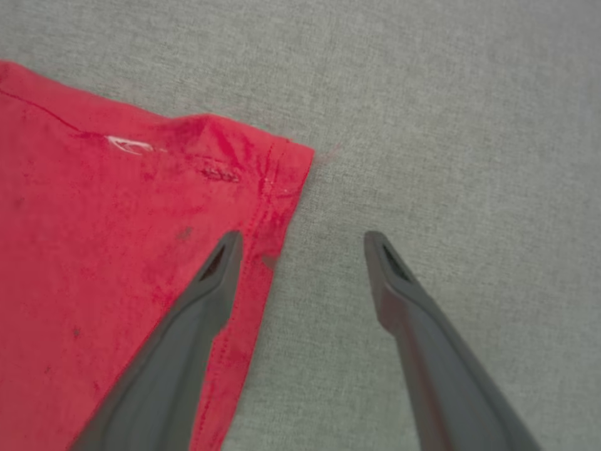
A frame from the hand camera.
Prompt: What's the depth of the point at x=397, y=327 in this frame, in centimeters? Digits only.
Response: 8.0

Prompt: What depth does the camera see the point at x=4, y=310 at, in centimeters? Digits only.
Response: 12.7

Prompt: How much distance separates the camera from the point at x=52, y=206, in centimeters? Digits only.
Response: 12.9

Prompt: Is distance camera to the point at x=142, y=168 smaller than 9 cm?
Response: No

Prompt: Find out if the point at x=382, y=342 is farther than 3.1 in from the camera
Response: Yes

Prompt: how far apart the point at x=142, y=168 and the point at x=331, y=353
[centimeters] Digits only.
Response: 12.3

